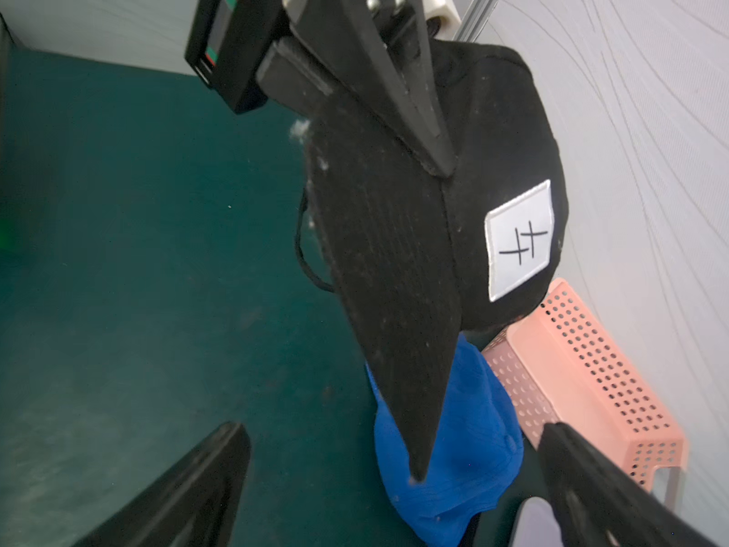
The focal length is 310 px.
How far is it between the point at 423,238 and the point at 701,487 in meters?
0.66

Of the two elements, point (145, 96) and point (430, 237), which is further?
point (145, 96)

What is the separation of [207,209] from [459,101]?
0.36 meters

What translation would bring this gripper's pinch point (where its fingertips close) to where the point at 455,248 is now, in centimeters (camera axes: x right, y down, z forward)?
(4.2, -6.2, 7.0)

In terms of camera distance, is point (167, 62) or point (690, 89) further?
point (167, 62)

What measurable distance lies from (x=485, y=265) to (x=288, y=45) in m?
0.14

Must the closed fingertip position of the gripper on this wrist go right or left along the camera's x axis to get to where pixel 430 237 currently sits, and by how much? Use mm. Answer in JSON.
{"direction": "right", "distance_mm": 24}

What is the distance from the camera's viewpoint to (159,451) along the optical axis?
29.2 centimetres

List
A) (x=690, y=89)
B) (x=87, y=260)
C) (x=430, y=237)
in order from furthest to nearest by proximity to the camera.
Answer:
(x=690, y=89), (x=87, y=260), (x=430, y=237)

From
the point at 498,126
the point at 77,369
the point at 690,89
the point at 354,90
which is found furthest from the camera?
the point at 690,89

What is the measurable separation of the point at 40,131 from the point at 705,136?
848mm

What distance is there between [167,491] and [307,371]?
0.31 m

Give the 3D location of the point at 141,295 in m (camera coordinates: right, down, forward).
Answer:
(-0.234, 0.021, 0.347)

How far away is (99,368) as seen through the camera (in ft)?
1.00

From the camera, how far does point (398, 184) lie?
0.12m

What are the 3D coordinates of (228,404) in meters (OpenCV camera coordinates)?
(-0.136, 0.124, 0.329)

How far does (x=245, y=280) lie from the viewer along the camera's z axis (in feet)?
1.30

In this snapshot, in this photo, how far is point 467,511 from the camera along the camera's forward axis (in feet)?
1.00

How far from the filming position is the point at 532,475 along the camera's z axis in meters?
0.42

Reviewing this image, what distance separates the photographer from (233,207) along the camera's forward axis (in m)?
0.44

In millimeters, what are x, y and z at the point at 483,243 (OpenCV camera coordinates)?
(68, -16, 169)

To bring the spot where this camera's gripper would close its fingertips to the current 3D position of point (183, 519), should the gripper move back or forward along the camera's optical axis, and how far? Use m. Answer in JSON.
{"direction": "back", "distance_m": 0.022}

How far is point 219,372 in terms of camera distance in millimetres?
339

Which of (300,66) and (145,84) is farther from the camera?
(145,84)

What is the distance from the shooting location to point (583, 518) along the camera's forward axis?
7.6 centimetres

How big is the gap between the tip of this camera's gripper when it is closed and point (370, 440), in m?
0.30

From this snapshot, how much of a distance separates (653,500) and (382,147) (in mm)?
120
